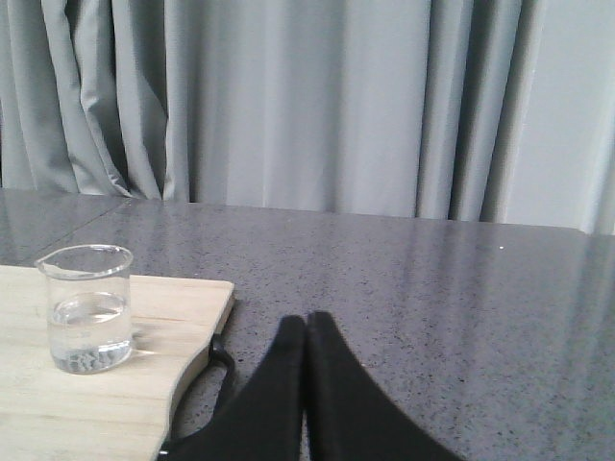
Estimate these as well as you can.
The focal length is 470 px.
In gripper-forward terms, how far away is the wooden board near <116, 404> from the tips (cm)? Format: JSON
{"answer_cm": 10}
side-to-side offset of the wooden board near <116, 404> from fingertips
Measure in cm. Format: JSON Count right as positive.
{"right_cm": -10}
